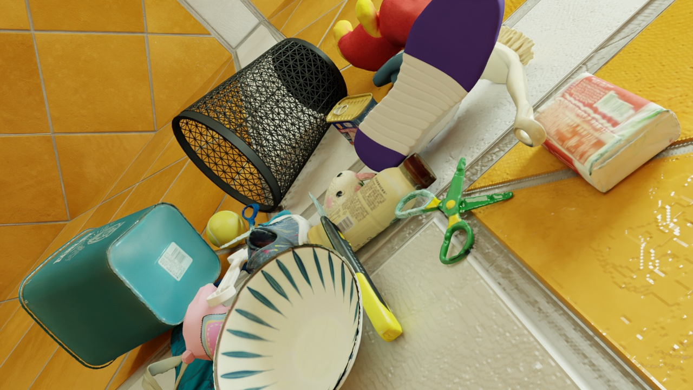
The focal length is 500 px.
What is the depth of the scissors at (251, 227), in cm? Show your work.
Edges: (217, 252), (288, 210)
Real size across the line of sight ≈ 13.3 cm
Size in the image = √((288 - 217)² + (252 - 210)²) = 82 px
Distance from the camera = focal length · real size / size in the image = 500 · 13.3 / 82 = 81.1 cm
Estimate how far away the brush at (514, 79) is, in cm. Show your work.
Edges: (505, 26), (522, 143)
Real size across the line of sight ≈ 12.2 cm
Size in the image = √((522 - 505)² + (143 - 26)²) = 118 px
Distance from the camera = focal length · real size / size in the image = 500 · 12.2 / 118 = 51.7 cm
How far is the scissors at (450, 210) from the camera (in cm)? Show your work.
Edges: (503, 192), (446, 264)
Real size across the line of sight ≈ 9.3 cm
Size in the image = √((503 - 446)² + (264 - 192)²) = 92 px
Distance from the camera = focal length · real size / size in the image = 500 · 9.3 / 92 = 50.5 cm
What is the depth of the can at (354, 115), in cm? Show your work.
Edges: (371, 93), (345, 138)
Real size across the line of sight ≈ 8.0 cm
Size in the image = √((371 - 345)² + (138 - 93)²) = 52 px
Distance from the camera = focal length · real size / size in the image = 500 · 8.0 / 52 = 76.9 cm
